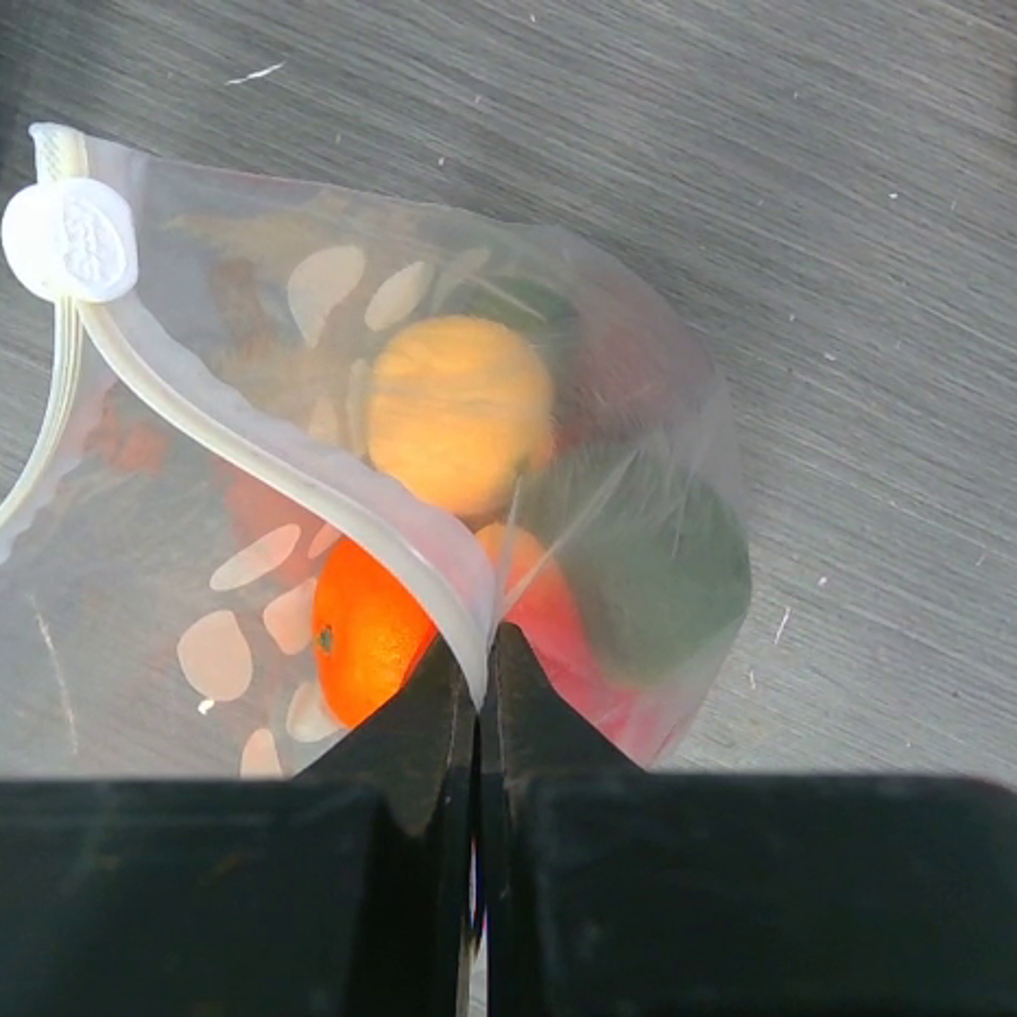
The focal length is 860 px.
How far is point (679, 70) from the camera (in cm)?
32.7
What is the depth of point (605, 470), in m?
0.335
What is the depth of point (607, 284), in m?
0.342
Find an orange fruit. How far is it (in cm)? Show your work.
Pixel: (457, 424)
Edge pixels: (367, 416), (551, 416)
Span in the image = 551 − 367 = 184 px
Physical span ≈ 7.0 cm
Depth = focal length × physical span / span in the image = 860 × 7.0 / 184 = 32.7 cm
